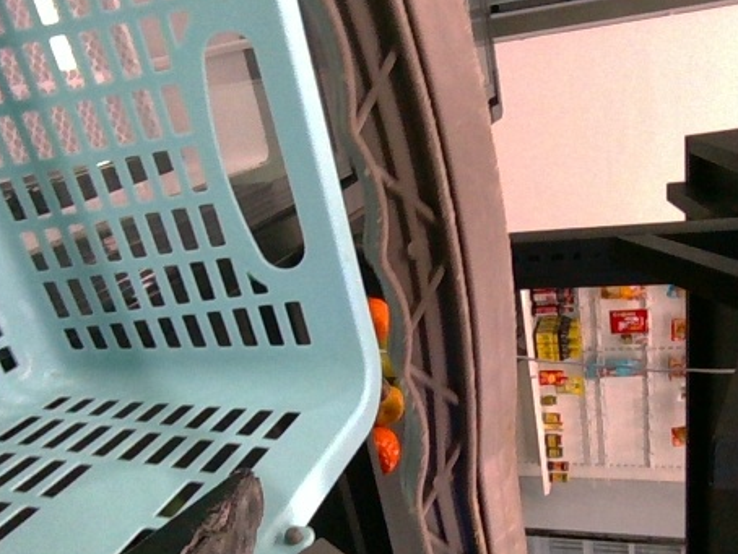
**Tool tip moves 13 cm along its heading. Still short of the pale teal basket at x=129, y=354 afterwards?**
Yes.

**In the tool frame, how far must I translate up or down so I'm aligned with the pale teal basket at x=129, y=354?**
Down by 10.8 cm.

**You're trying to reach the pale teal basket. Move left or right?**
Left.

